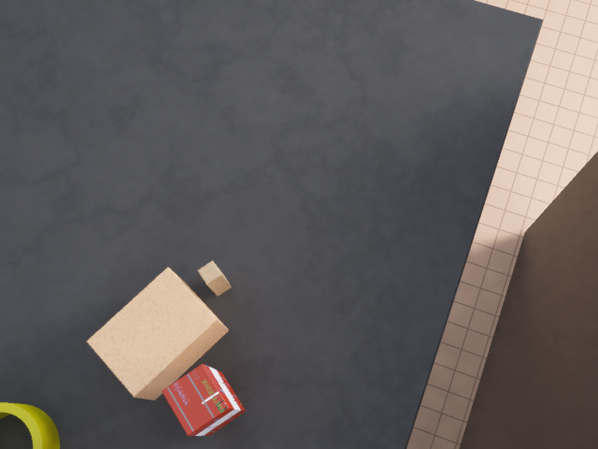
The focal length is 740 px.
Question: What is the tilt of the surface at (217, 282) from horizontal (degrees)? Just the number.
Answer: 89

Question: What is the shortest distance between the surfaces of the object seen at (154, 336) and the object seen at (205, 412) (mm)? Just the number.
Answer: 21

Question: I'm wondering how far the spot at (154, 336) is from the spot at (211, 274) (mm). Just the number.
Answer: 83

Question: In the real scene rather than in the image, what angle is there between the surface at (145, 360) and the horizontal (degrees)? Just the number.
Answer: 0

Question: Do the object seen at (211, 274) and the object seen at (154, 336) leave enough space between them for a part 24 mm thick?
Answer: No

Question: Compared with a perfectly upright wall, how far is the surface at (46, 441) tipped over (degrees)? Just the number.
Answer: 1

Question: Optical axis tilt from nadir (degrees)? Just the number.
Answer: 16

